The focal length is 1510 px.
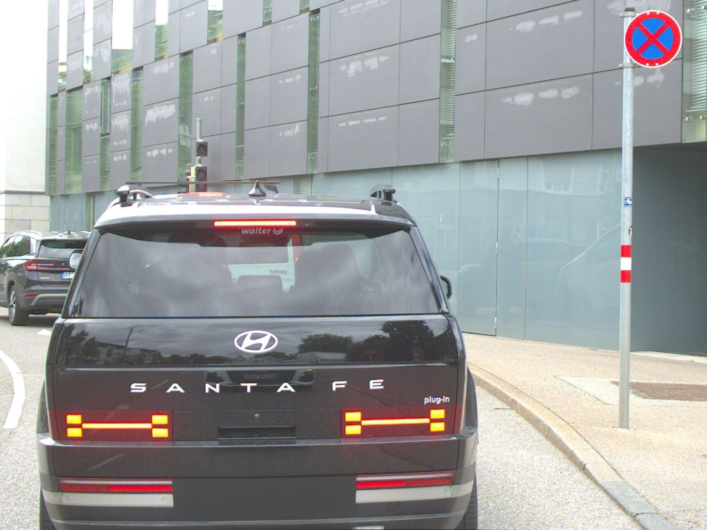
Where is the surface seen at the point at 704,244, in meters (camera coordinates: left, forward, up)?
(-4.87, 20.97, 0.28)

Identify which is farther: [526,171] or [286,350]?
[526,171]

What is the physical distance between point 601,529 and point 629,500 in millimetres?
614

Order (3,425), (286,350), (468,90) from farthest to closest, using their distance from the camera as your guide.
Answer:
(468,90) → (3,425) → (286,350)

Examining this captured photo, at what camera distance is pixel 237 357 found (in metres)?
5.61

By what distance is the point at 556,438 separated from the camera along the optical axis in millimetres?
11219

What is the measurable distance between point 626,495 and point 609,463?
104 cm

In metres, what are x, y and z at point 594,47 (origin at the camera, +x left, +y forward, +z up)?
(-3.39, 21.26, 3.05)

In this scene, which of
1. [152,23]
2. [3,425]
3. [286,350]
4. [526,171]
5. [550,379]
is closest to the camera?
[286,350]

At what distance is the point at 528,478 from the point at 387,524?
12.8ft

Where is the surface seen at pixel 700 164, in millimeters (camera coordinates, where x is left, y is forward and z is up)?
(-4807, 20922, 1378)

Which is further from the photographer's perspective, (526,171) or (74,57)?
(74,57)

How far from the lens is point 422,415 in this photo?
19.4 ft

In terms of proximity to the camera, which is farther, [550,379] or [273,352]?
[550,379]

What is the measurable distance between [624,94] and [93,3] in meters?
28.5

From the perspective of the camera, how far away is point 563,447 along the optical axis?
1085 cm

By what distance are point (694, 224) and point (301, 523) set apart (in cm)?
1593

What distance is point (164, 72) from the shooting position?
39375 mm

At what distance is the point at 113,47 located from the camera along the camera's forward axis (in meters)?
43.9

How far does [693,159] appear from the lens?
20.9 meters

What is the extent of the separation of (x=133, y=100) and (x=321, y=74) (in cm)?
1337

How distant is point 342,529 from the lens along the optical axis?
5790mm

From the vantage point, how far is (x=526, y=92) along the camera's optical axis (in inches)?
903
